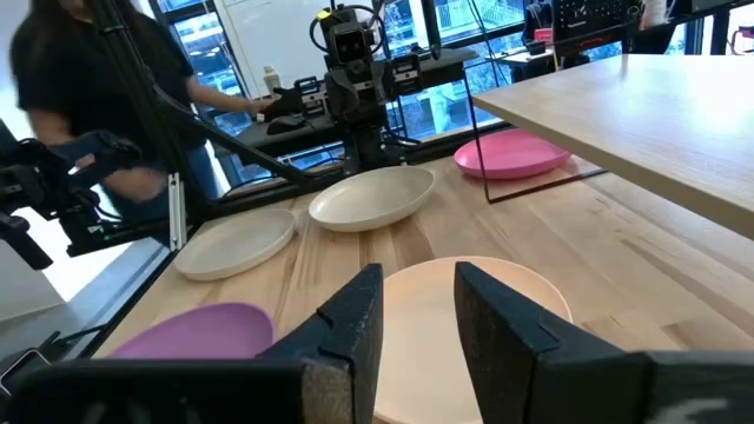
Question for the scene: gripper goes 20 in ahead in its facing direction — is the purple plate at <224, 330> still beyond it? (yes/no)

No

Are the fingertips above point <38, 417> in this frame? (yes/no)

Yes.

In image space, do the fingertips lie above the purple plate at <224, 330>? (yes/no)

Yes.

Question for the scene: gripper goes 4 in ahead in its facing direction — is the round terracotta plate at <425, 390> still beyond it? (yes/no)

Yes

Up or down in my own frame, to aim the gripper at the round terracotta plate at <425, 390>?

The gripper should go down.

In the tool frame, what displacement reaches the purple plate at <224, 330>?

It's 7.1 in left, 8.0 in down and 9.4 in forward.

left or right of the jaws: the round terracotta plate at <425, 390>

My answer: right.

